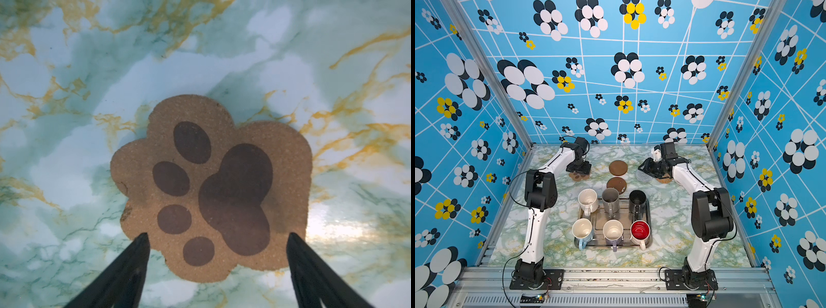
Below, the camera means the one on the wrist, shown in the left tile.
The width across the paw coaster at (212, 186) works out to 0.12 meters.
